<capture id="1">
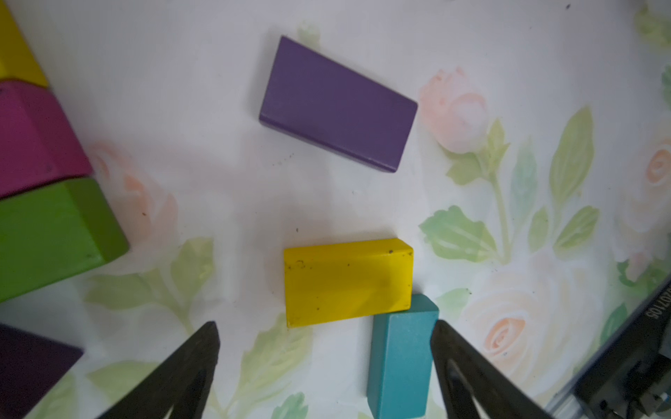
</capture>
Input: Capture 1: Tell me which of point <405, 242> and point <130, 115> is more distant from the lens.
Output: point <405, 242>
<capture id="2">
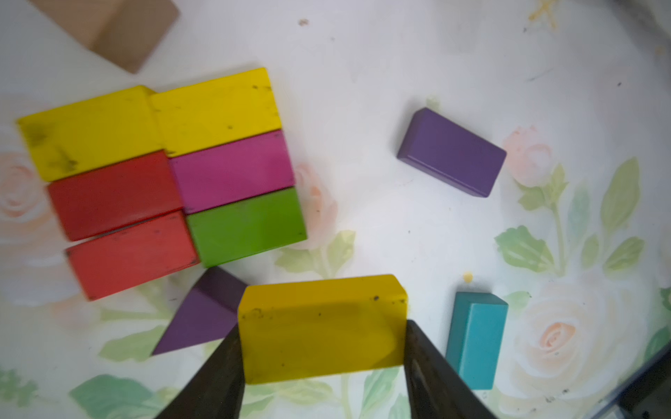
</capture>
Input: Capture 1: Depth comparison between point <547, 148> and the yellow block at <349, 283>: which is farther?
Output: point <547, 148>
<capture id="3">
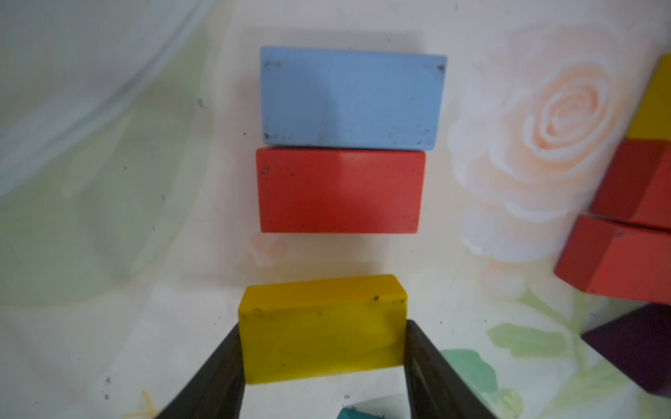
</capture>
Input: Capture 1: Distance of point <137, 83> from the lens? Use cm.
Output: 8.6 cm
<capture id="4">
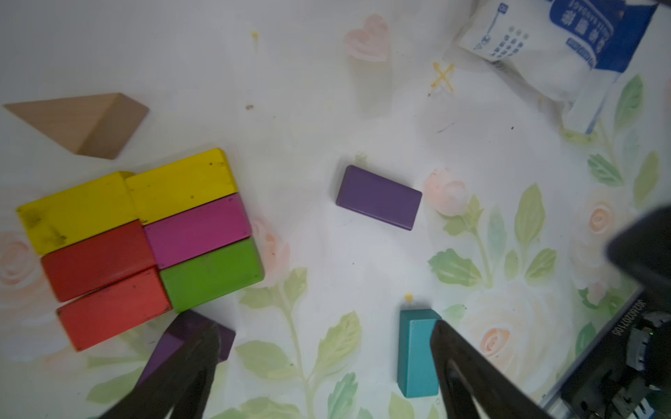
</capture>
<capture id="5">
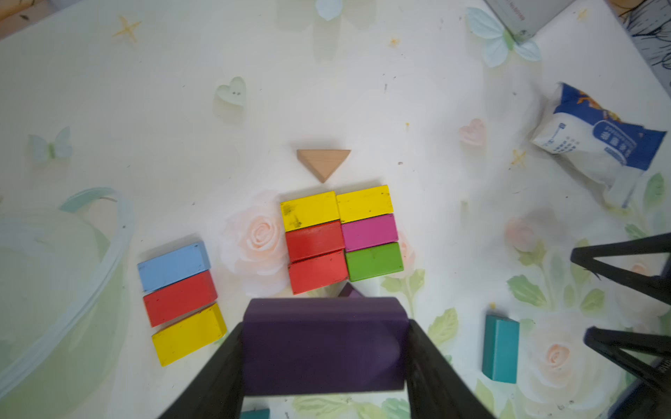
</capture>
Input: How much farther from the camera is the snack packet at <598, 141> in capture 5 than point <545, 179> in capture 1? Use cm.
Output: 13.6 cm
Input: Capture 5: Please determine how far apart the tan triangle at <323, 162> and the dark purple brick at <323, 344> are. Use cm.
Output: 18.5 cm
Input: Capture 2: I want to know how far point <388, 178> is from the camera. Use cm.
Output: 15.5 cm
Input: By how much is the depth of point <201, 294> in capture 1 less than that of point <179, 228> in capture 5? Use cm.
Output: 14.3 cm
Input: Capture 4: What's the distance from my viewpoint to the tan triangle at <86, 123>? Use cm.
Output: 12.7 cm
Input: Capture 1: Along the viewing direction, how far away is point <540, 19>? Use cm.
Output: 12.5 cm
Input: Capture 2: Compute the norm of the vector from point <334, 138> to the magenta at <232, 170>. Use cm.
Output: 6.2 cm
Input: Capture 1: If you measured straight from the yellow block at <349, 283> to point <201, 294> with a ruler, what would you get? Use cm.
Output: 6.8 cm
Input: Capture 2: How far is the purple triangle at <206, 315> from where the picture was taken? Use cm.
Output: 12.0 cm
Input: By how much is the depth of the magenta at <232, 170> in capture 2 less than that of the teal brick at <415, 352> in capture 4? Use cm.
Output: 6.9 cm
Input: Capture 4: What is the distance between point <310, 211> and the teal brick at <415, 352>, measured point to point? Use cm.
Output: 13.5 cm
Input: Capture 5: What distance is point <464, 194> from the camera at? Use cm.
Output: 29.7 cm
